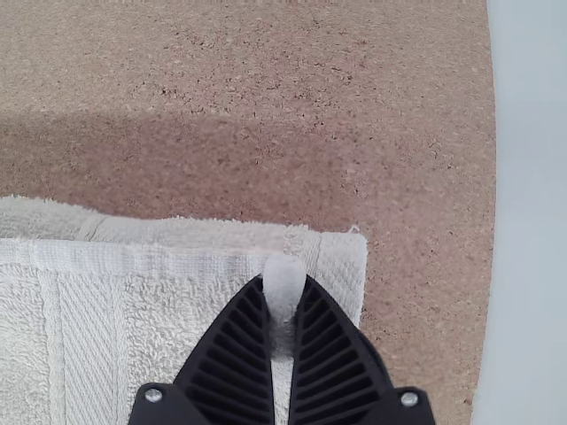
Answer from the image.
[request] how about pixel 536,323, is it farther than 0.1 metres from the camera
Answer yes or no.
[reply] Yes
[request] Is pixel 328,341 further back in the scene than pixel 312,152? Answer yes or no.
[reply] No
[request] Determine the distance from pixel 536,323 to pixel 178,47. I need it in m. Tell me briefly.
[reply] Just about 0.180 metres.
